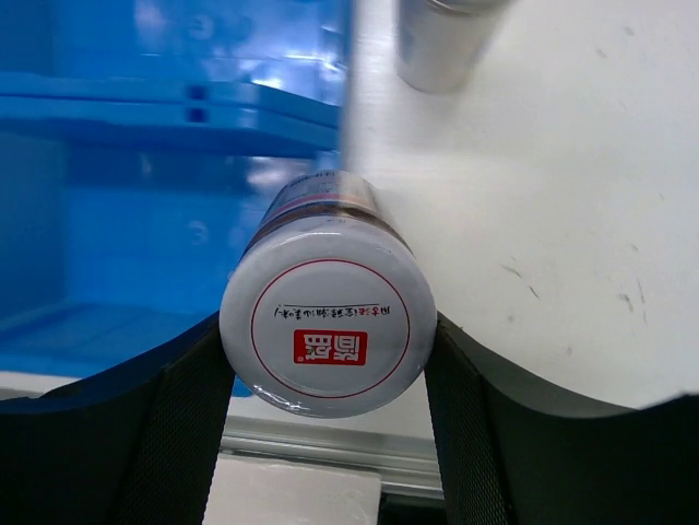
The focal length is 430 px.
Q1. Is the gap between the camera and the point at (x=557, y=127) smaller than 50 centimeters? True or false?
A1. true

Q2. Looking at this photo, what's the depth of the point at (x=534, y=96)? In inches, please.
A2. around 12 inches

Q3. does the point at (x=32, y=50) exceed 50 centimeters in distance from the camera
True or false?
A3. false

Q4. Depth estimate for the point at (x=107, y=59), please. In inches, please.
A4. around 13 inches

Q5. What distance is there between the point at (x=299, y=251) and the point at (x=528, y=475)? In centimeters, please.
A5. around 7 centimeters

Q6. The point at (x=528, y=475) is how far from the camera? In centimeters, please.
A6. around 6 centimeters

